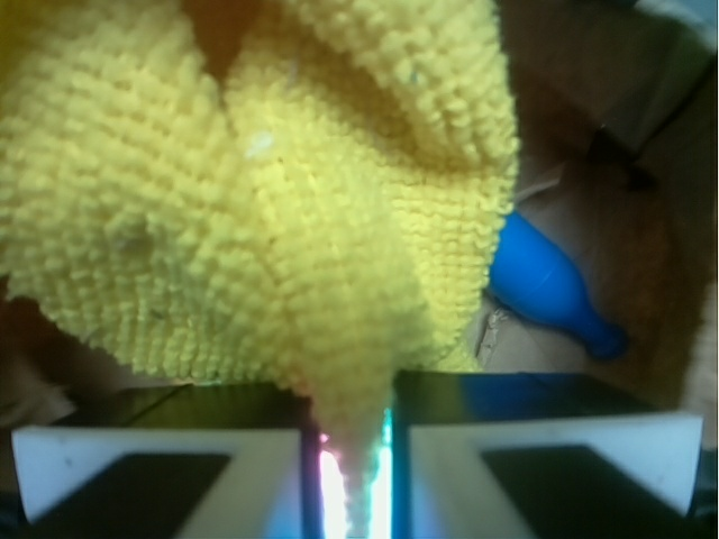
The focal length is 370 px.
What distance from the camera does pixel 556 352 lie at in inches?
6.35

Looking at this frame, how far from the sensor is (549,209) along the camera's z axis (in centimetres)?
16.8

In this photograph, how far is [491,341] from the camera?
6.56 inches

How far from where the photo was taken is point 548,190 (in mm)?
167
